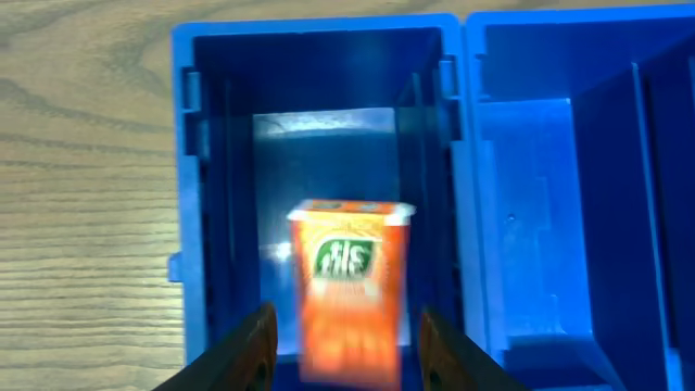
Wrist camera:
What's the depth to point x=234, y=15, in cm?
20.5 centimeters
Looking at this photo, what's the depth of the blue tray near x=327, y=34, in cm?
12.2 centimeters
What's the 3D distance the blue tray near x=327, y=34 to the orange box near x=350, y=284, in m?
0.095 meters
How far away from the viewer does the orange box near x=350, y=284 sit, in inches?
5.7 inches
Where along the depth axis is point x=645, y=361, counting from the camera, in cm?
16.1 centimeters
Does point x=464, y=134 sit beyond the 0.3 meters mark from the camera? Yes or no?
no
